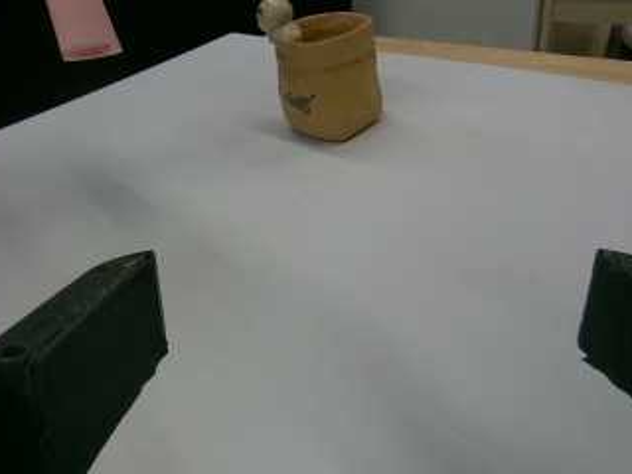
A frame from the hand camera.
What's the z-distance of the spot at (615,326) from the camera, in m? 0.081 m
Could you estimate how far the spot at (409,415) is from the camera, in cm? 15.9 cm
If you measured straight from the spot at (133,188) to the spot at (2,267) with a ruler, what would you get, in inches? 4.1 in
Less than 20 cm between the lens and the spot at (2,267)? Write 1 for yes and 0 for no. 0
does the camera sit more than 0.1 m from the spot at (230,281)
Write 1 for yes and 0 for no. 1
